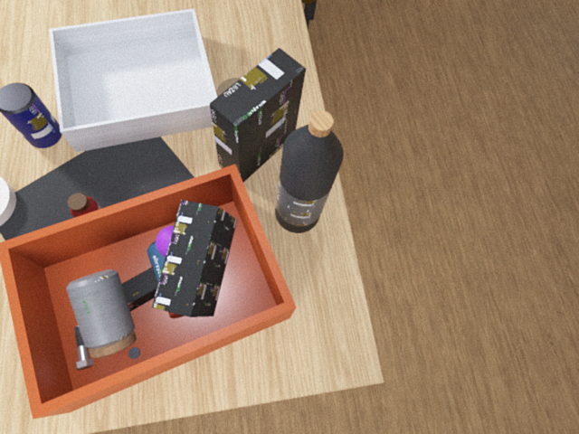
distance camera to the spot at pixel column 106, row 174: 0.817 m
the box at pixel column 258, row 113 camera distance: 0.666 m
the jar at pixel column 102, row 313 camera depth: 0.611 m
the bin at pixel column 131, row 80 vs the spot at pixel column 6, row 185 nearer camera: the spot at pixel column 6, row 185
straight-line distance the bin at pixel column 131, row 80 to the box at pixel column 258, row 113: 0.389 m
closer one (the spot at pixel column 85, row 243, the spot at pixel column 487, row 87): the spot at pixel column 85, row 243
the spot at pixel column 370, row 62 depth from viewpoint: 2.084 m
